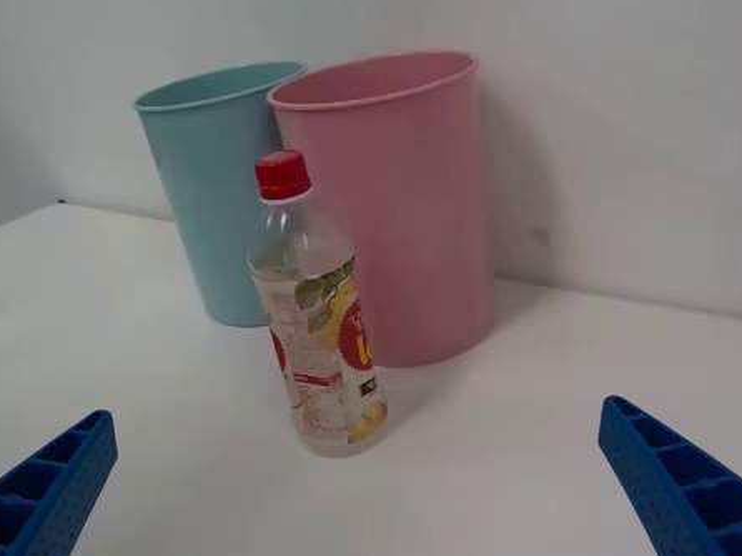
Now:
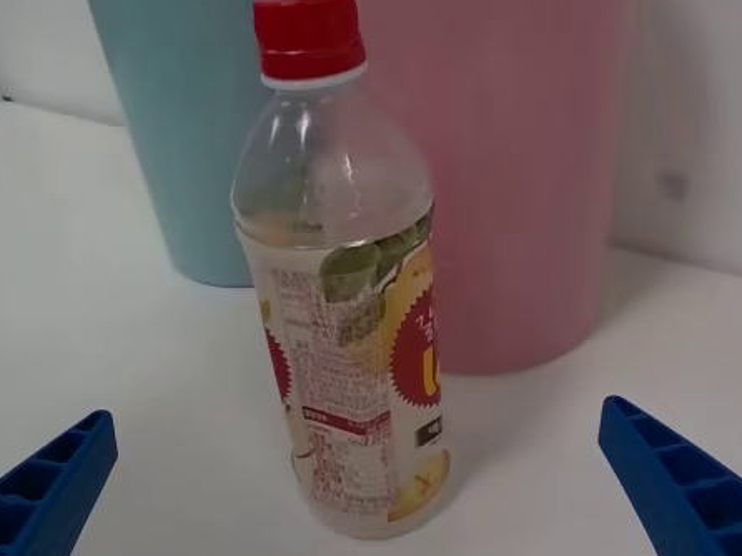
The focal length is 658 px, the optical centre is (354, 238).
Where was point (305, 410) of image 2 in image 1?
[295, 376]
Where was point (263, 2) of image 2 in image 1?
[259, 164]
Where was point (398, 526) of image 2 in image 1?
[355, 447]
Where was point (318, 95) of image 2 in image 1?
[289, 206]
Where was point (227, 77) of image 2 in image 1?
[241, 187]
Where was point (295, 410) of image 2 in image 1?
[289, 377]
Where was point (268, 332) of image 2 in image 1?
[272, 331]
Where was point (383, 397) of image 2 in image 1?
[336, 363]
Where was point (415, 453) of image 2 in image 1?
[360, 400]
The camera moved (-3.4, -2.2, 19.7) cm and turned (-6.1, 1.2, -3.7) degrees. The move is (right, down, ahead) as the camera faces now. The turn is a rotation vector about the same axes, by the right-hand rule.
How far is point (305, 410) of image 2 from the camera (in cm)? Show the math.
Same point in image 1: (295, 376)
Lens distortion: small
Without the rotation = (295, 376) rotated by (6.1, -1.2, 3.7) degrees = (276, 300)
Disparity in y = 300 - 410 = -110 px
Pixels from centre = 300 - 238 = 62 px
Depth = (focal length · move down - pixels from centre · move ahead) / disparity = (658 · (-2.2) - 62 · 19.7) / (-110) = (-1447.6 - 1221.4) / (-110) = -2669 / (-110) = 24.3 cm
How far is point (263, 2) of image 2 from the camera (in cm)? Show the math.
Same point in image 1: (259, 164)
Lens distortion: small
Without the rotation = (259, 164) rotated by (6.1, -1.2, 3.7) degrees = (250, 85)
Disparity in y = 85 - 2 = 83 px
Pixels from centre = 85 - 238 = -153 px
Depth = (focal length · move down - pixels from centre · move ahead) / disparity = (658 · (-2.2) - (-153) · 19.7) / 83 = (-1447.6 - (-3014.1)) / 83 = 1566.5 / 83 = 18.9 cm
